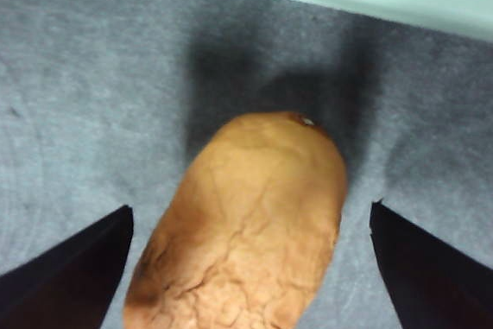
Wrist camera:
[request] How far apart are the jaw tips and the orange-brown potato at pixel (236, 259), in cm?
[reply] 2.4
